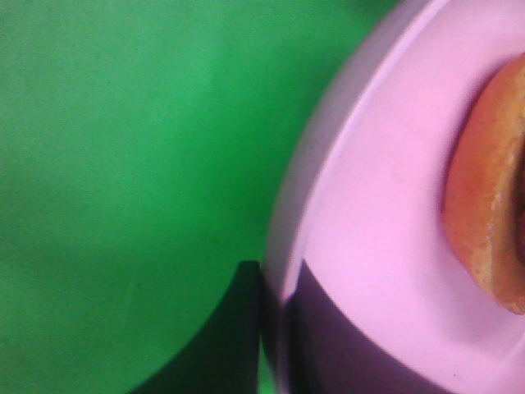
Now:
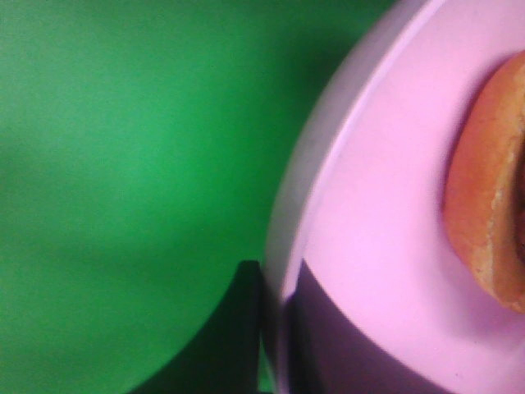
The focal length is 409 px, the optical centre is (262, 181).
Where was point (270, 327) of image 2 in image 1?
on the gripper
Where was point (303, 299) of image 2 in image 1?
on the gripper
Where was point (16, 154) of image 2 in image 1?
hidden
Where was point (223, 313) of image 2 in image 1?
on the gripper
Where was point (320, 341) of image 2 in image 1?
on the gripper
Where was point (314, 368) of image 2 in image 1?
on the gripper
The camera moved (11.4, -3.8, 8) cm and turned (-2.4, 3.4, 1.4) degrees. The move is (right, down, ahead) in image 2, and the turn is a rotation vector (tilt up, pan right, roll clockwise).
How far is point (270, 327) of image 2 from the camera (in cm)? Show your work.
In image 1: it moves with the camera, so can't triangulate
Depth ≈ 10.2 cm
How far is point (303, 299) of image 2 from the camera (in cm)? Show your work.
In image 1: it moves with the camera, so can't triangulate
Depth ≈ 9.3 cm
